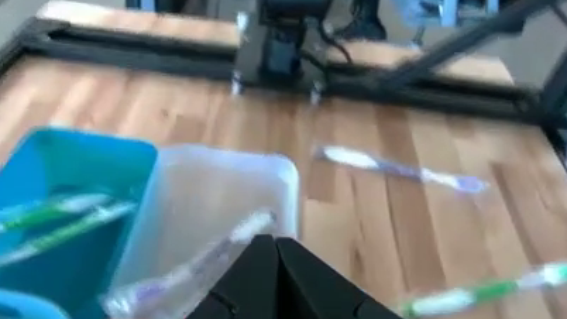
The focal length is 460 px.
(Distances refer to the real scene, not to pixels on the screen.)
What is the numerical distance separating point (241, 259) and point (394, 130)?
0.540 m

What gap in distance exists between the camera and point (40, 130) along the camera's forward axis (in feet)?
1.341

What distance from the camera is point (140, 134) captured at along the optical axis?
0.528 m

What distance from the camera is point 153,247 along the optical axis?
0.389m

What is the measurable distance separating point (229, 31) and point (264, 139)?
261 mm

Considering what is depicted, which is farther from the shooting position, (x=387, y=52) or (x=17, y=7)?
(x=17, y=7)

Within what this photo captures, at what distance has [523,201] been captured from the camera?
0.538m

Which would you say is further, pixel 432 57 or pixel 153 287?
pixel 432 57

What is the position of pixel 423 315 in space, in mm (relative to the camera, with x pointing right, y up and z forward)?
(119, -134, 401)

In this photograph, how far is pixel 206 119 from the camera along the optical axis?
571 millimetres

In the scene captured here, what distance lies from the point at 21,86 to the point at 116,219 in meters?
0.286

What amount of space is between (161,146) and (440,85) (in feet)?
1.325

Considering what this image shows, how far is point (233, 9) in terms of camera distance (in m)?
2.477

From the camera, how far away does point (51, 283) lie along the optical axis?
361 millimetres

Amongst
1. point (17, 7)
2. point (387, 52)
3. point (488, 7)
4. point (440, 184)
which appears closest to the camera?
point (440, 184)

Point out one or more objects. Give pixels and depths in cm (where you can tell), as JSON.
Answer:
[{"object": "clear bin", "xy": [206, 194]}, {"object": "teal bin", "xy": [33, 226], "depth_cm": 35.5}]

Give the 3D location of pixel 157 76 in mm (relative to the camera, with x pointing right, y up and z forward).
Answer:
(-177, 115, 629)

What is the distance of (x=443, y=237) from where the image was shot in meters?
0.475
